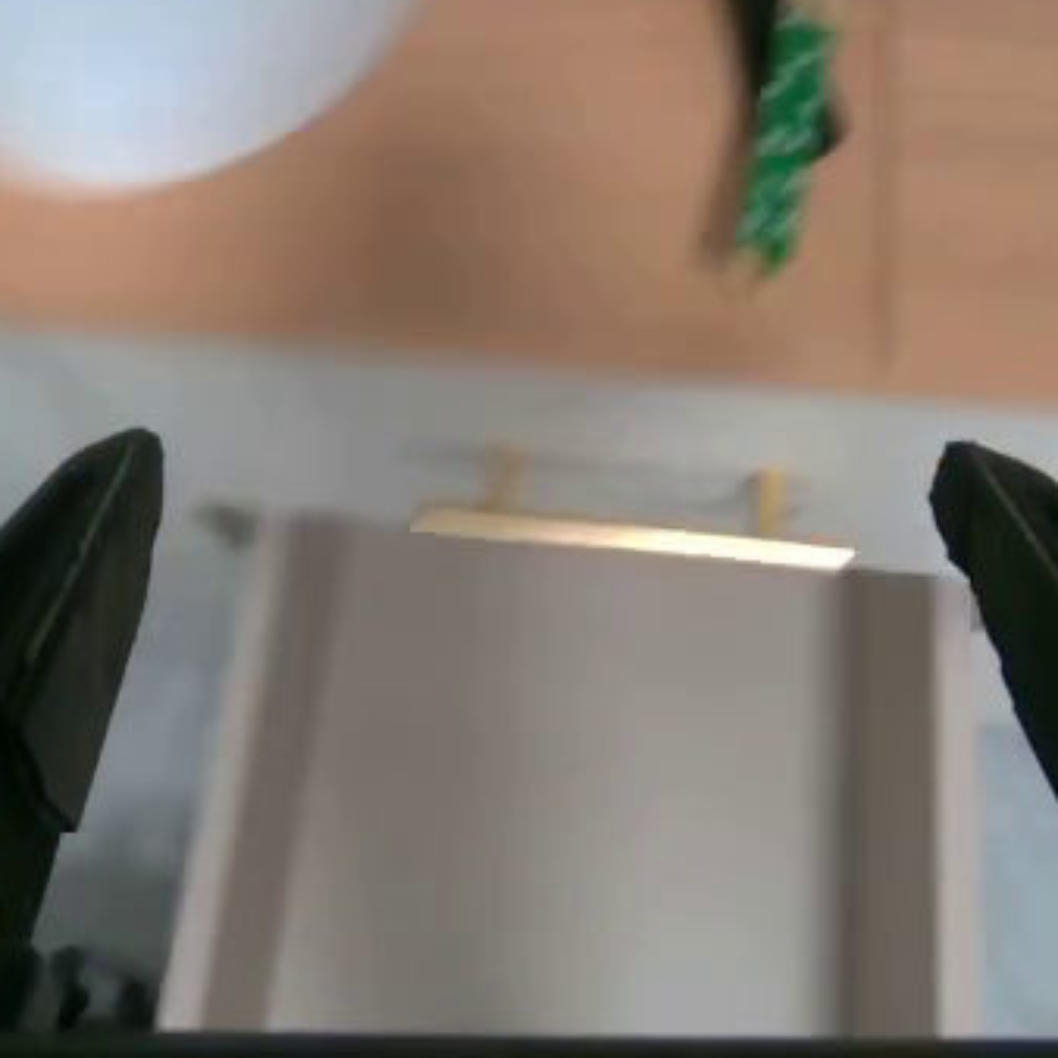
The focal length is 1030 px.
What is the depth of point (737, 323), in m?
0.245
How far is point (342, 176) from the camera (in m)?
0.261
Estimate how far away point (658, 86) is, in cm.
26.9
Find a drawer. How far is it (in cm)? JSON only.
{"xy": [593, 812], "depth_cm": 60.4}
